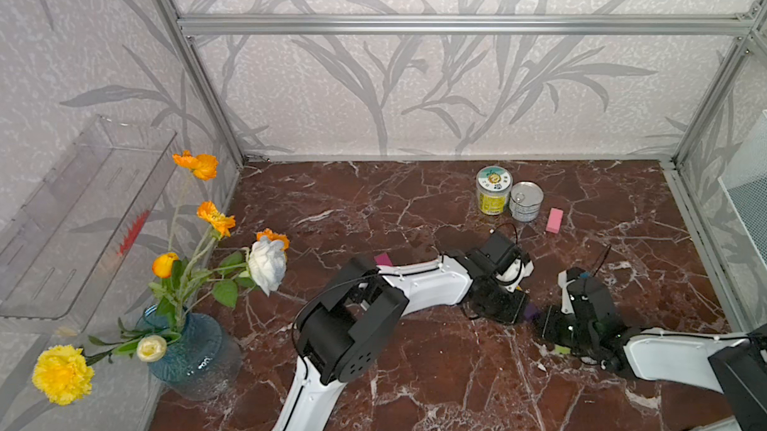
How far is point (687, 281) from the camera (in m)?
1.004
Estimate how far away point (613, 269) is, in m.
1.023
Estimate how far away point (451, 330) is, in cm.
93.2
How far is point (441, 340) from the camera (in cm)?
91.8
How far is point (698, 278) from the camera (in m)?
1.005
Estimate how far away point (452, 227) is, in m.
1.094
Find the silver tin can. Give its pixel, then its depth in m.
(526, 196), 1.079 m
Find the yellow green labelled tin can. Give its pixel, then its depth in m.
(493, 181), 1.069 m
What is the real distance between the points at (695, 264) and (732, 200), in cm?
21.0
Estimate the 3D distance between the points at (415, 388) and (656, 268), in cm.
58.4
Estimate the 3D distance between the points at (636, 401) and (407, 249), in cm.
54.8
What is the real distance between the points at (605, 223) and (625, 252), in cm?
8.8
